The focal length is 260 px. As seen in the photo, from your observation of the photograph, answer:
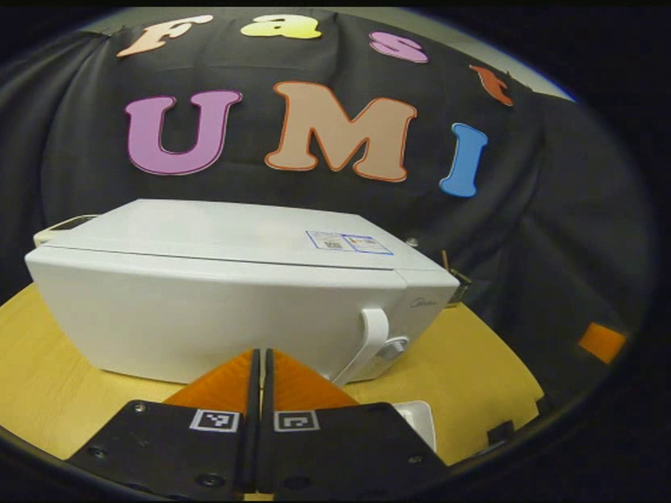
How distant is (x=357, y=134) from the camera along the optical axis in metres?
0.56

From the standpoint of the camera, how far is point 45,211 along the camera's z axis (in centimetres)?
36.4

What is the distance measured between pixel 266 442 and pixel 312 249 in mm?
204

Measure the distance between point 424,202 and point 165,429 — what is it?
732mm

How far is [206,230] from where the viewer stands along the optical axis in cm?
23.5

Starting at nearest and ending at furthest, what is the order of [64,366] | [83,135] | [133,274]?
[133,274] < [64,366] < [83,135]

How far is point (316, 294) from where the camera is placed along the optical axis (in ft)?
0.63

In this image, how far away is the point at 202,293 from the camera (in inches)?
6.36

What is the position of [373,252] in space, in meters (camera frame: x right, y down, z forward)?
(0.041, 0.001, 0.276)

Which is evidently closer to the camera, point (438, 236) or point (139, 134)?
point (139, 134)

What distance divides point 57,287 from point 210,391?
174 millimetres

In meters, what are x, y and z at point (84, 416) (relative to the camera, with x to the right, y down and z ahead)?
(-0.278, 0.235, 0.131)

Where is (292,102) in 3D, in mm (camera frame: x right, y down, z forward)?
(-71, -380, 489)

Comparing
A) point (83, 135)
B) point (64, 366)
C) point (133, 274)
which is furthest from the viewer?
point (83, 135)

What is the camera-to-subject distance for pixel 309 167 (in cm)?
55.7

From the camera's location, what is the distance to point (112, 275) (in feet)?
0.42

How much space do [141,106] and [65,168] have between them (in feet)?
0.99

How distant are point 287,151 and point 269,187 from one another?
0.10 metres

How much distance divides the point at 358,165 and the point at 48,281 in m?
0.61

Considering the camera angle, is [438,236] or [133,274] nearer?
[133,274]

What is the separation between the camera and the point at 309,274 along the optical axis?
7.63 inches

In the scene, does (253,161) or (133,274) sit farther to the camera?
(253,161)

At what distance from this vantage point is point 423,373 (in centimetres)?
41.4
